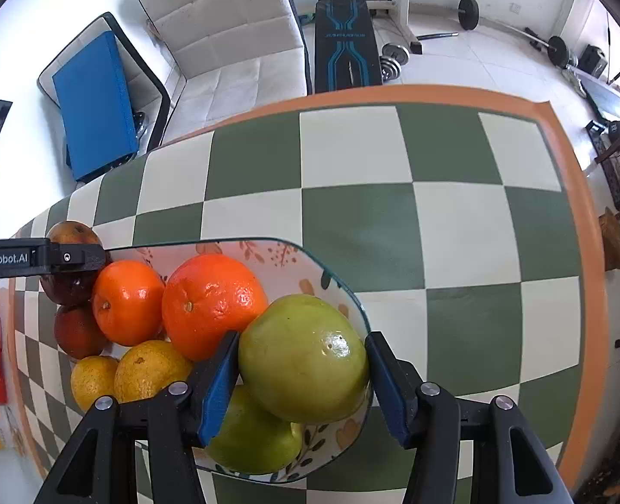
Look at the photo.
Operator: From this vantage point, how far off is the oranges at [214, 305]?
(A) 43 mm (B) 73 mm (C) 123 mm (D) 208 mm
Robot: (C) 123 mm
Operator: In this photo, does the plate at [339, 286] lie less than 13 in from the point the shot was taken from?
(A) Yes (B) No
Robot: (A) Yes
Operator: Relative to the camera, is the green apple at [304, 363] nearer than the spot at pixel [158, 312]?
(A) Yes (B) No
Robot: (A) Yes
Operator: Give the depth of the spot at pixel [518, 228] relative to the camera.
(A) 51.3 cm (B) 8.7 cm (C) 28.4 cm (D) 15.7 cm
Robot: (D) 15.7 cm
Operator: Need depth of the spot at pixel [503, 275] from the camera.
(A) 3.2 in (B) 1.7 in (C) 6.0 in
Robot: (C) 6.0 in
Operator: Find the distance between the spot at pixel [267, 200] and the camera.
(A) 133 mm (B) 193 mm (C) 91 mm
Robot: (B) 193 mm
